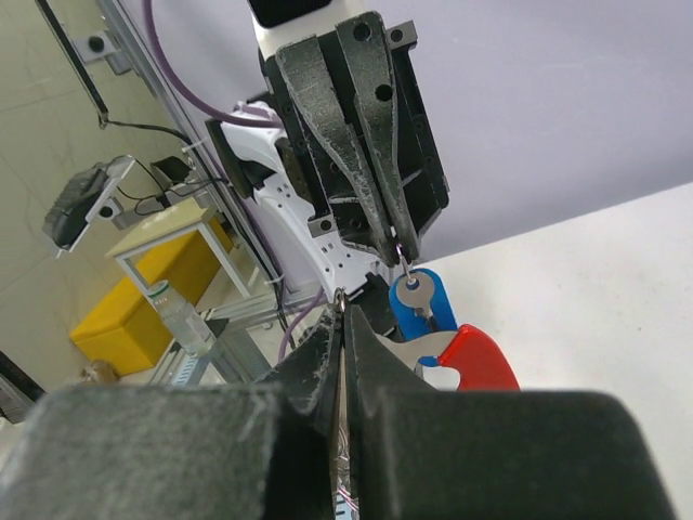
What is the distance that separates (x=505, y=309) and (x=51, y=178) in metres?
2.892

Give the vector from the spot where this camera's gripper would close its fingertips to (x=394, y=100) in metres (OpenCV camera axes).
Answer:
(0.022, -0.089, 0.036)

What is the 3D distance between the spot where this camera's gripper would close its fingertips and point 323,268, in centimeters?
39.9

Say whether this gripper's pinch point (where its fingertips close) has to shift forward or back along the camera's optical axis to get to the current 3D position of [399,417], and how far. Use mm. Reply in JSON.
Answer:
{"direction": "back", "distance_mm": 116}

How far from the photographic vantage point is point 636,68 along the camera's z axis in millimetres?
667

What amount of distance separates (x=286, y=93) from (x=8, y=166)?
2.885m

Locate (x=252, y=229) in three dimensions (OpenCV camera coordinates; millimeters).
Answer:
(-193, -68, 853)

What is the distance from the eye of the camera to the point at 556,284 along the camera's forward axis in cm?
62.3

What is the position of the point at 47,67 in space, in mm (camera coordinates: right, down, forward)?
(-1929, -1251, 2672)

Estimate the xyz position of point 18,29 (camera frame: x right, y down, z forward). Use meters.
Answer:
(-2.015, -1.427, 2.563)

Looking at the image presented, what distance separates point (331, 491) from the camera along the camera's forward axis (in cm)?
7.0

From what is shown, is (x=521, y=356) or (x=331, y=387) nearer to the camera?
(x=331, y=387)

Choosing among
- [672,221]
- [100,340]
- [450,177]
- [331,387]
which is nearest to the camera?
[331,387]

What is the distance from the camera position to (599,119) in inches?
28.01

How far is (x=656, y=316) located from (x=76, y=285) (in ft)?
9.625

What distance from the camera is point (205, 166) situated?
79.2 cm

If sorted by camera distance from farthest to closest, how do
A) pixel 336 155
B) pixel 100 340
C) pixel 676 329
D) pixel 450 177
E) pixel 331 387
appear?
1. pixel 100 340
2. pixel 450 177
3. pixel 676 329
4. pixel 336 155
5. pixel 331 387

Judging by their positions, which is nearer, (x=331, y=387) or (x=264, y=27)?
(x=331, y=387)

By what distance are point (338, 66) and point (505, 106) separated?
0.611 meters

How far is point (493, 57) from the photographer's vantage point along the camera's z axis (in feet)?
2.225

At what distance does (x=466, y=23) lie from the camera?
65.6 centimetres

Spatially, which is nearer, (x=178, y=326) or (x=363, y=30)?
(x=363, y=30)

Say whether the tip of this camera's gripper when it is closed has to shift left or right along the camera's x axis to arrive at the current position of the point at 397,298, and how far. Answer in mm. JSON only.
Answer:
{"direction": "right", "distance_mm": 21}

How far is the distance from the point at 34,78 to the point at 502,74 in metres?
3.018

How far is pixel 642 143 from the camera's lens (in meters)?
0.725

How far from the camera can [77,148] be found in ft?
9.077

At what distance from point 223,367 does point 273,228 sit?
0.316 meters
